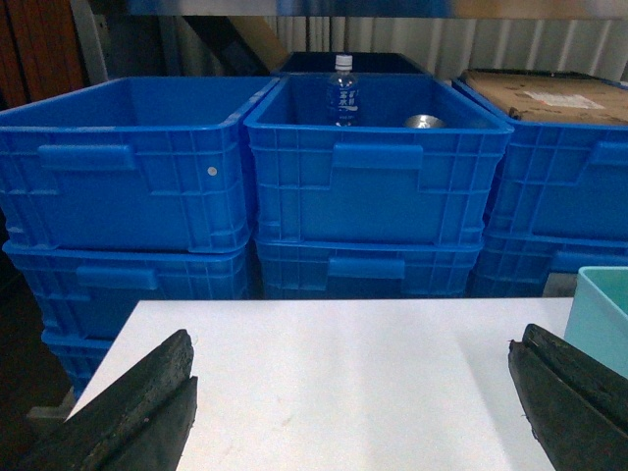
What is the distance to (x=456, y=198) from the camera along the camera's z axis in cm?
49.9

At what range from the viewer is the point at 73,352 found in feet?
1.947

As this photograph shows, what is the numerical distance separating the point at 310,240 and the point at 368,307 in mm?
118

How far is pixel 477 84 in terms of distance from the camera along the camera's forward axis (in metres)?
0.721

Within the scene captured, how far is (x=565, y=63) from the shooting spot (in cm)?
183.5

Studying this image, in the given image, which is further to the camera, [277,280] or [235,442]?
[277,280]

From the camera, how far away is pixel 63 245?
1.677 feet

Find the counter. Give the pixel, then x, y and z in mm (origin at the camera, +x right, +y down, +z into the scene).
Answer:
[343,364], at (22, 128, 427)

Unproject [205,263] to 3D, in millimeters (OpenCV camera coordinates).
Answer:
(-148, 22, 499)

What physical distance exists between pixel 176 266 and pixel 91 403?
45.6cm

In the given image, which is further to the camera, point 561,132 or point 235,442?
point 561,132

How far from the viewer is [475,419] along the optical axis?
0.368 m

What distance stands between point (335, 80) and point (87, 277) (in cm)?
52.7

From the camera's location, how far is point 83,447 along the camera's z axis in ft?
0.208

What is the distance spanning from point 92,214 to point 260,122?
0.770ft

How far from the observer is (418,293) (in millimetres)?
572

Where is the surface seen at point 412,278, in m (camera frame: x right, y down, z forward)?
(0.125, 0.046, 0.558)

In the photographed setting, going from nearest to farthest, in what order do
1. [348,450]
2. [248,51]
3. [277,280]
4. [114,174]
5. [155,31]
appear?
1. [348,450]
2. [114,174]
3. [277,280]
4. [155,31]
5. [248,51]
